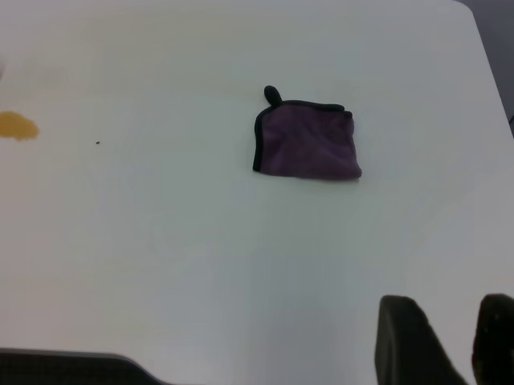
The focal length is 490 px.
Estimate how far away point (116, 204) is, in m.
0.543
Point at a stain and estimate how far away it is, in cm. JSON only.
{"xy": [17, 127], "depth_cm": 59.1}
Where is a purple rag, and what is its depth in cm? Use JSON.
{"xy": [303, 138], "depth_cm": 58.6}
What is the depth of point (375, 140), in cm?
61.6
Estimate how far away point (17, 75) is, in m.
0.635
